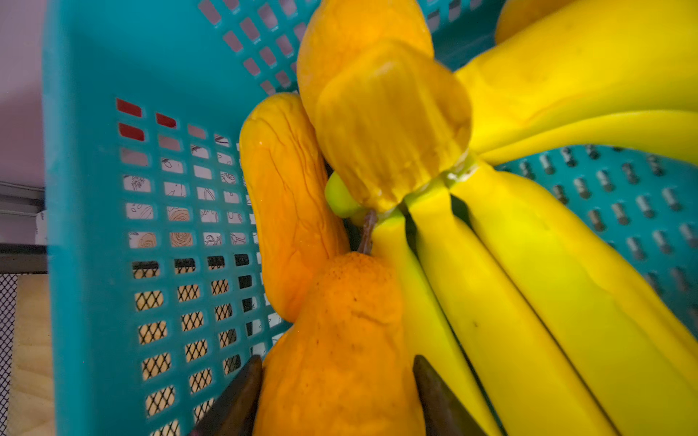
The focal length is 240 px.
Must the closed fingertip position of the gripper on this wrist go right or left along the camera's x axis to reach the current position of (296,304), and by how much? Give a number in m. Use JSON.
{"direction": "left", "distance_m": 0.018}

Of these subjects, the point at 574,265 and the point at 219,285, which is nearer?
the point at 574,265

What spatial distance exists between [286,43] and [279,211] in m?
0.092

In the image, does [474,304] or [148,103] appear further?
[148,103]

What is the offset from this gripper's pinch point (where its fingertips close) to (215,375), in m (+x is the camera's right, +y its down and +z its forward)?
(-0.053, 0.009, 0.012)

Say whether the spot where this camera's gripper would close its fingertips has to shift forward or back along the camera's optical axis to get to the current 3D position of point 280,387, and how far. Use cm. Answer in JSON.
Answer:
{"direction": "back", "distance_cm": 2.8}

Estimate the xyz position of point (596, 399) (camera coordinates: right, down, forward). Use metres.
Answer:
(0.081, 0.050, 0.076)

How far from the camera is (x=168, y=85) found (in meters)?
0.124

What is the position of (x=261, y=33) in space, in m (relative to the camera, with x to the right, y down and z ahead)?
(-0.040, -0.094, 0.125)

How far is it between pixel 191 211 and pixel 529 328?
0.486 ft

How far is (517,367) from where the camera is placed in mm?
82

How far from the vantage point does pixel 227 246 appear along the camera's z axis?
0.132m

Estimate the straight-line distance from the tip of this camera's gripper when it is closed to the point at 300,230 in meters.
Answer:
0.054

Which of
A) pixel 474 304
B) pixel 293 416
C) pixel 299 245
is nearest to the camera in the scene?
pixel 293 416

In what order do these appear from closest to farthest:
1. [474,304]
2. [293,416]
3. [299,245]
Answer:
[293,416]
[474,304]
[299,245]

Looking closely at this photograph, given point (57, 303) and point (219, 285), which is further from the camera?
point (219, 285)

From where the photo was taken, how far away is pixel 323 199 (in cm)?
11.0

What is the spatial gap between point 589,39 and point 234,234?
0.157 meters

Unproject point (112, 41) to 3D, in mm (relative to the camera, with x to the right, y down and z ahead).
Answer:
(-97, -75, 104)

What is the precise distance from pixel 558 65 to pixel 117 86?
16.7cm

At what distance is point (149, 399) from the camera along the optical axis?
0.296 feet

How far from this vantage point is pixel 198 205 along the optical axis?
0.406ft

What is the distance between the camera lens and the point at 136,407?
83mm

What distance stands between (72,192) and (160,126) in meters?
0.049

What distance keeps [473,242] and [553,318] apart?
0.110 feet

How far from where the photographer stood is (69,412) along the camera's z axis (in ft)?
0.231

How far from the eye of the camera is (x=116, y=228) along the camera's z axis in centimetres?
9.4
